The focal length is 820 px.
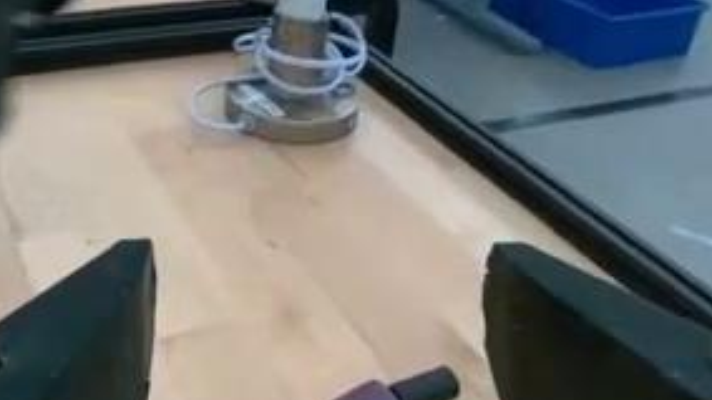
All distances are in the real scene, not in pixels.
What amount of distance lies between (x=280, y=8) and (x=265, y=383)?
27.8 cm

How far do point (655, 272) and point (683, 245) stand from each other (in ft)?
5.684

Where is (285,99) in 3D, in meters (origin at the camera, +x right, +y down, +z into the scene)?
(-0.051, -0.071, 0.565)

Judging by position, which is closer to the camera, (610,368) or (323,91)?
(610,368)

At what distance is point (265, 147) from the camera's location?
21.72 inches

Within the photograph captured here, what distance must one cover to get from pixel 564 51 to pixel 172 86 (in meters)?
2.610

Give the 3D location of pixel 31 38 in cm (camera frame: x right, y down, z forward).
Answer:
(-25.4, -12.6, 60.1)

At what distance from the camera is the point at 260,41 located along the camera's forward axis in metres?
0.578

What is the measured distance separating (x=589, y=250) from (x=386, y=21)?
1.093 feet

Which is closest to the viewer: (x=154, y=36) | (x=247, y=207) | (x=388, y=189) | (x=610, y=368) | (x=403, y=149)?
(x=610, y=368)

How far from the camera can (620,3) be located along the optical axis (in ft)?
10.567

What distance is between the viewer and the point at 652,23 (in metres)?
3.002

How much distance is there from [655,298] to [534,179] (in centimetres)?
10.4

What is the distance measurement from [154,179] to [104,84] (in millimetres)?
141

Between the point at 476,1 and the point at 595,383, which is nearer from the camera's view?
the point at 595,383

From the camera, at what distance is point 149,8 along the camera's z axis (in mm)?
680

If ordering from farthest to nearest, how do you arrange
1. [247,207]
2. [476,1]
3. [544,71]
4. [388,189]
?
[476,1] → [544,71] → [388,189] → [247,207]

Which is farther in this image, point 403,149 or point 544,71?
point 544,71

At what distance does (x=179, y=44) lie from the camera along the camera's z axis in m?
0.650

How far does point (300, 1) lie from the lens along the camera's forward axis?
54.1cm

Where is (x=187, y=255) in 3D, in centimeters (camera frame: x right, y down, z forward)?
(-9.2, 3.0, 43.8)

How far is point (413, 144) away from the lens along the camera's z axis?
58.1 cm

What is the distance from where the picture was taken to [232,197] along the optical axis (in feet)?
1.614
